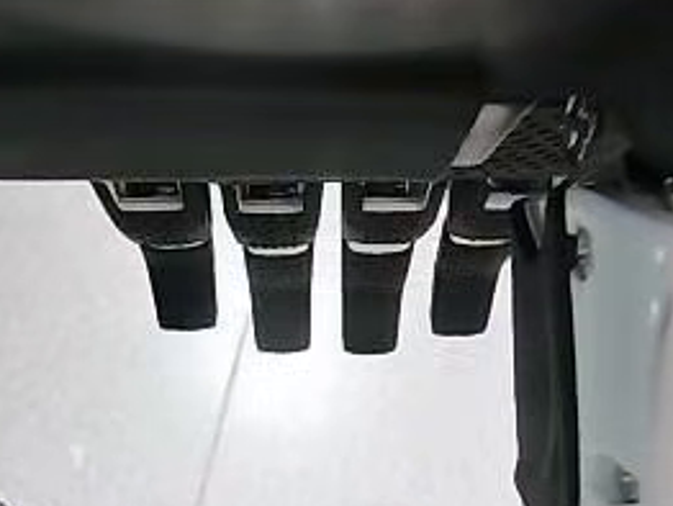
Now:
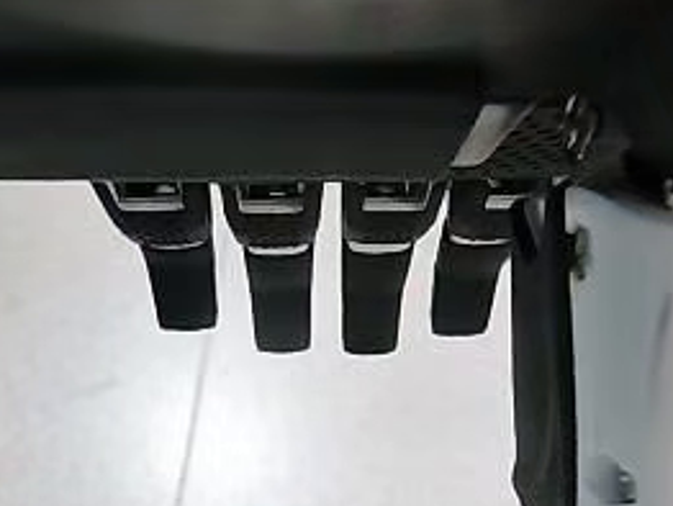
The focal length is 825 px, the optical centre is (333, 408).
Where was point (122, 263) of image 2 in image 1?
hidden
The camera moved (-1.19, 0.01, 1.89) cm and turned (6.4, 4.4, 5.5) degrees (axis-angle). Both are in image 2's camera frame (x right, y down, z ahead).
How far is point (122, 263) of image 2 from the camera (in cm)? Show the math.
Same point in image 1: hidden, so can't triangulate
Depth by eye ≈ 67.2 cm
